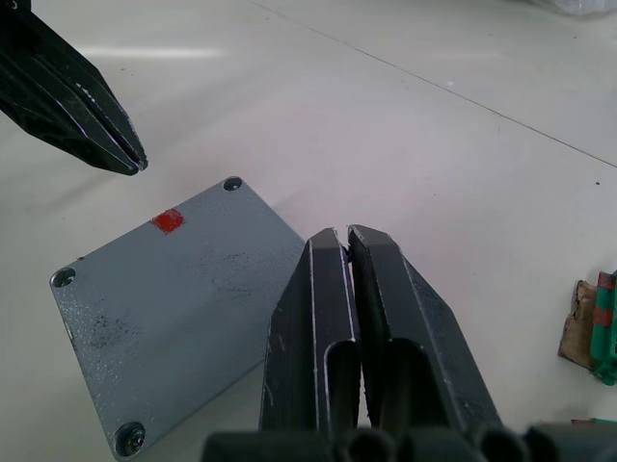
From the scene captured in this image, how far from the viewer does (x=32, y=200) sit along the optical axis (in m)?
0.229

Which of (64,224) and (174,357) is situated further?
(64,224)

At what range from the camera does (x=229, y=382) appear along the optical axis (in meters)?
0.098

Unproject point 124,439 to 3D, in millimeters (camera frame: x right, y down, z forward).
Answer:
(-46, 53, 94)

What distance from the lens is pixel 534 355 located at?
145 mm

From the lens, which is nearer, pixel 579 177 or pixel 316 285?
pixel 316 285

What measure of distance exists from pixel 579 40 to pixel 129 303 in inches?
14.87

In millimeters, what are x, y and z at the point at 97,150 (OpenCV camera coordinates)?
(-79, -29, 142)

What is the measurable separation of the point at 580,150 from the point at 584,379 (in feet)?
0.467

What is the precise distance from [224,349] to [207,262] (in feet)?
0.108

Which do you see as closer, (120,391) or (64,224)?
(120,391)

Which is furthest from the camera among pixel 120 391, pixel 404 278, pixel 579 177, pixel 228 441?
pixel 579 177

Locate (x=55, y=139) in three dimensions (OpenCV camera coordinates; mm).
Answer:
(-96, -34, 142)

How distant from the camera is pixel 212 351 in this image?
0.342 ft

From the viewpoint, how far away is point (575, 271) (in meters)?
0.167

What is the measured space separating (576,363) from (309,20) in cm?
35.1

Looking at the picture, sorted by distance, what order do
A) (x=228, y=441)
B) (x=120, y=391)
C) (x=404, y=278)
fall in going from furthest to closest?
(x=120, y=391) → (x=404, y=278) → (x=228, y=441)

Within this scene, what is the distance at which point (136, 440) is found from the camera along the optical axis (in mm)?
93

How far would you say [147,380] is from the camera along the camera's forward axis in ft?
0.335

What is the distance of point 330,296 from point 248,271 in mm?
58

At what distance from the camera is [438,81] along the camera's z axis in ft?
0.916

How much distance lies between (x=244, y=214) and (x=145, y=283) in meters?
0.041

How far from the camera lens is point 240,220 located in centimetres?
13.7
